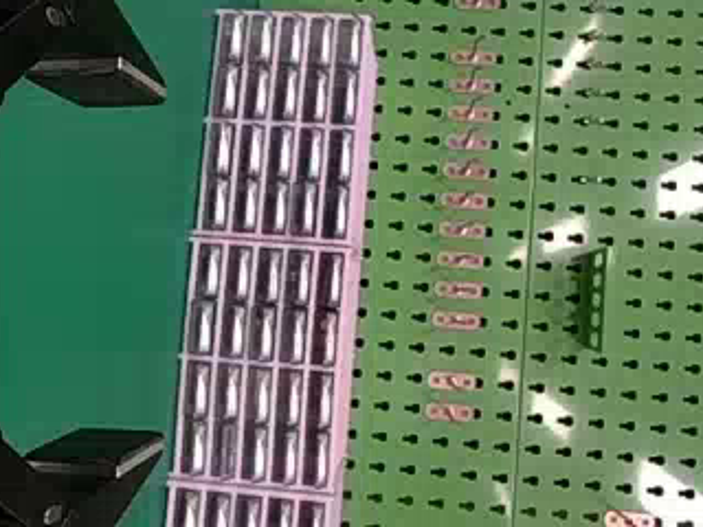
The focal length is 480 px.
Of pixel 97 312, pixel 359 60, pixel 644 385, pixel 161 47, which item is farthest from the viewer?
pixel 644 385

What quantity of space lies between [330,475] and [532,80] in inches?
27.47

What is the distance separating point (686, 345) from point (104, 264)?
2.711ft

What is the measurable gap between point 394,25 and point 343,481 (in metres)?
0.777

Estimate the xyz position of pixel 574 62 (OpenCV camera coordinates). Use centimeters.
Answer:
(37.8, -34.2, 77.6)

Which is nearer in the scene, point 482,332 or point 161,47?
point 161,47

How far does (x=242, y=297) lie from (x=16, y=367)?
281mm

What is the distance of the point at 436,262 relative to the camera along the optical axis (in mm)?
780

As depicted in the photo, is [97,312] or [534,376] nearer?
[97,312]

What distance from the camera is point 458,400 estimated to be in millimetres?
758

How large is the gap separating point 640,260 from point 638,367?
0.572 feet

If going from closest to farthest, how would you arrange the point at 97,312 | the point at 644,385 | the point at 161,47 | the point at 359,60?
the point at 97,312, the point at 161,47, the point at 359,60, the point at 644,385

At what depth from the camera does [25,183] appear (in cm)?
40.9

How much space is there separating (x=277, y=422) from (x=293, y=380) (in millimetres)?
61

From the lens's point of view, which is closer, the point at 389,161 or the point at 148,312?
the point at 148,312

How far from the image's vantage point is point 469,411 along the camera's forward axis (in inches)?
29.70

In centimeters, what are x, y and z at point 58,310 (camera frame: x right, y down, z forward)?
(-26.5, 4.3, 44.9)

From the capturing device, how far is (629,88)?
2.496 feet

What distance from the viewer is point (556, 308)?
0.745m

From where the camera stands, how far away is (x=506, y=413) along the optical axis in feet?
2.463

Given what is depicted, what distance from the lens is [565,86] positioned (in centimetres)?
77.5

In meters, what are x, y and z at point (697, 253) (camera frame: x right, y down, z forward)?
(0.564, -0.016, 0.726)

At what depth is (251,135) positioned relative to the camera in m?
0.677
